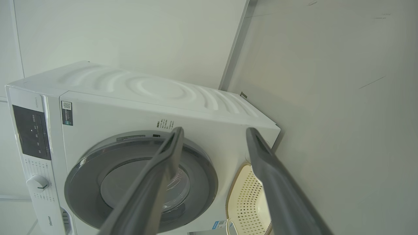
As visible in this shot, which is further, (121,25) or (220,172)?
(121,25)

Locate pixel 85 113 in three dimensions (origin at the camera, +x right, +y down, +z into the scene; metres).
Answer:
(-0.292, -0.005, 0.378)

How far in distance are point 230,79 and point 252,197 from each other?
74.9 cm

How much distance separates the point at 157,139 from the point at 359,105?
52.1 centimetres

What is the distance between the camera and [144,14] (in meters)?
0.808

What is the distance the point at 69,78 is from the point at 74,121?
0.560 ft

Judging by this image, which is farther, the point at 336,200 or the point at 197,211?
the point at 197,211

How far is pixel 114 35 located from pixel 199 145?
753 millimetres

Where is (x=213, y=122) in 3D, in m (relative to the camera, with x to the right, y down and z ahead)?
(0.020, 0.020, 0.489)

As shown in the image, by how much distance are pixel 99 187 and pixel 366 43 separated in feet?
2.707

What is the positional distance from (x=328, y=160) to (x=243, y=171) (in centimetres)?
26.8

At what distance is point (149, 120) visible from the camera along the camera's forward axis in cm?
43.6

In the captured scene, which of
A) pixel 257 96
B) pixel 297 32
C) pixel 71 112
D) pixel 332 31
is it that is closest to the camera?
pixel 71 112

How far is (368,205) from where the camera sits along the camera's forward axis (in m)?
0.333

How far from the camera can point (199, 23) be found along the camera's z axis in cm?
88.3

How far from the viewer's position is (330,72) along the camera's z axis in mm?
466

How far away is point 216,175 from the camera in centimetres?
53.3

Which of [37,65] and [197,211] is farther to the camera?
[37,65]

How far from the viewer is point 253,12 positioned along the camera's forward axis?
947 mm

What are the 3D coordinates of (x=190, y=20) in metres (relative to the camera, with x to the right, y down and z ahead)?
(-0.092, -0.519, 0.867)

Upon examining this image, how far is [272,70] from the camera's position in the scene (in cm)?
71.6

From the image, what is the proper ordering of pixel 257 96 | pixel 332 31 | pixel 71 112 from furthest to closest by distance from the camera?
pixel 257 96
pixel 332 31
pixel 71 112

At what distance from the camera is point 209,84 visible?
105.7 centimetres
